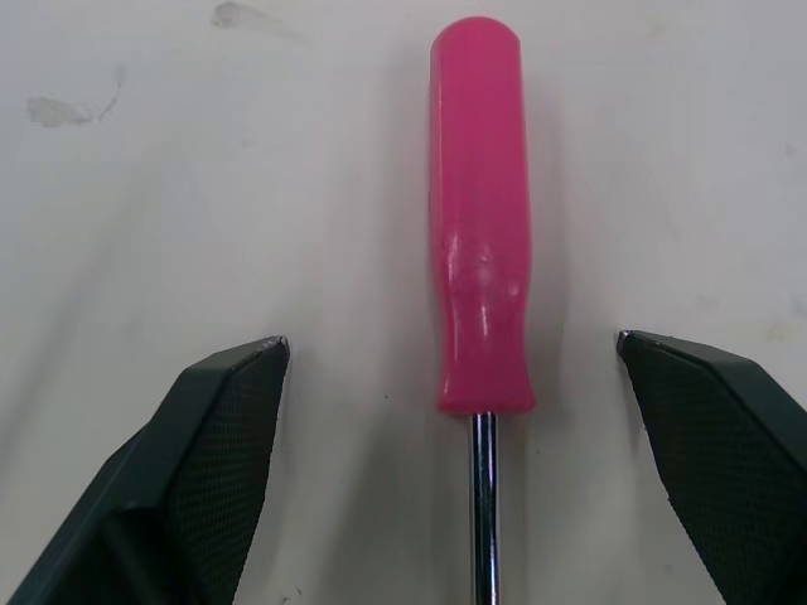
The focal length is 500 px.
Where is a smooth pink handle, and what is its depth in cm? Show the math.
Pixel: (481, 195)
Endpoints: (430, 216), (528, 214)
Span in pixels = √((528 − 430)² + (216 − 214)²) = 98 px
Physical span ≈ 1.9 cm
Depth = focal length × physical span / span in pixels = 500 × 1.9 / 98 = 9.7 cm
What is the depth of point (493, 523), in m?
0.087
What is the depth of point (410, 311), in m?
0.103
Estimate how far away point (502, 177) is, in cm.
9.4
